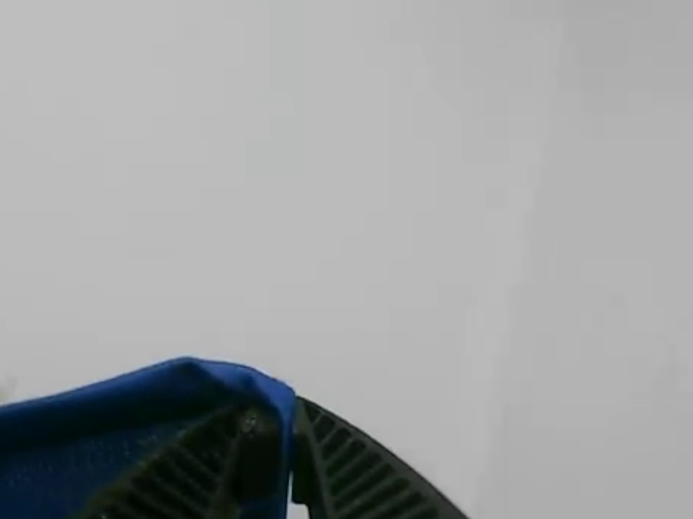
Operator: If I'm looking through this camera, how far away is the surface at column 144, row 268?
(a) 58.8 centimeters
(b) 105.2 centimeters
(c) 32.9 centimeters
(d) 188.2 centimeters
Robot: (a)
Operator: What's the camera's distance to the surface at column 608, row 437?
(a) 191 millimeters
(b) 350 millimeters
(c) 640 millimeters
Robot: (c)
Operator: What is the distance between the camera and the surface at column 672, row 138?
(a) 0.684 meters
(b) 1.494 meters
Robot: (a)
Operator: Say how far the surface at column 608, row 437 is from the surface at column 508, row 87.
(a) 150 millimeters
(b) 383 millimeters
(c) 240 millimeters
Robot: (b)
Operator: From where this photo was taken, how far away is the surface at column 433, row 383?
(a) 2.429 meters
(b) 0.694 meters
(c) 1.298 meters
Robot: (b)
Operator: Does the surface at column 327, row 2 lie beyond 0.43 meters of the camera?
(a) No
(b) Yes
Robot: (b)
